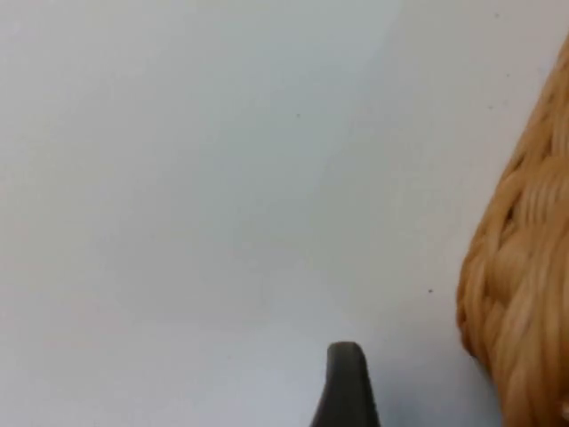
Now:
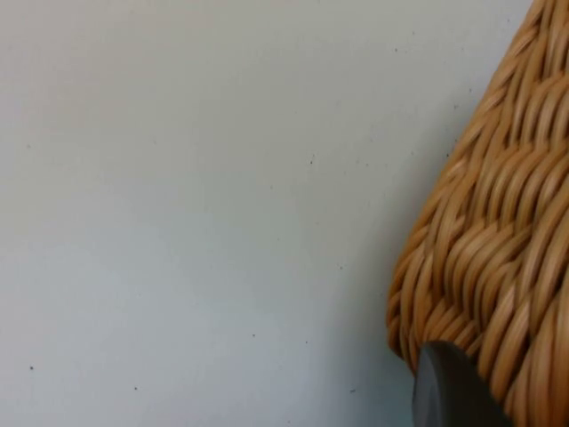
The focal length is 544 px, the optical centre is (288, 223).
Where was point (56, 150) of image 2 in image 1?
[130, 403]
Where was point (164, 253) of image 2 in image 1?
out of view
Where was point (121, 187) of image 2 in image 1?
[212, 409]
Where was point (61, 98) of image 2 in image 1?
[117, 347]
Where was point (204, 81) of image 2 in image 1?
[266, 254]
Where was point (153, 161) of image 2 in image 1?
[237, 366]
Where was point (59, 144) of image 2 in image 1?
[131, 395]
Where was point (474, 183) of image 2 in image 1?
moved
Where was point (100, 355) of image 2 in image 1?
out of view
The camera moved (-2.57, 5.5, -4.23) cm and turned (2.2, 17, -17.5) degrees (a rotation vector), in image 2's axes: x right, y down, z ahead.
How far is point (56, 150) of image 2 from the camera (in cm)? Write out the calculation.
In image 1: (130, 403)
Lens distortion: small
With the camera's turn undone = (130, 403) rotated by (-2.2, -17, 17.5) degrees = (-132, 365)
Disparity in y = 365 - 150 = 215 px
Pixels from centre = 365 - 223 = 142 px
Depth = (focal length · move down - pixels from centre · move ahead) / disparity = (544 · 5.5 - 142 · (-4.23)) / 215 = (2992 - (-600.66)) / 215 = 3592.66 / 215 = 16.7 cm
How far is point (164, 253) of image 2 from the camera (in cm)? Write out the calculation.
In image 1: out of view, so can't triangulate
Depth ≈ 19.3 cm
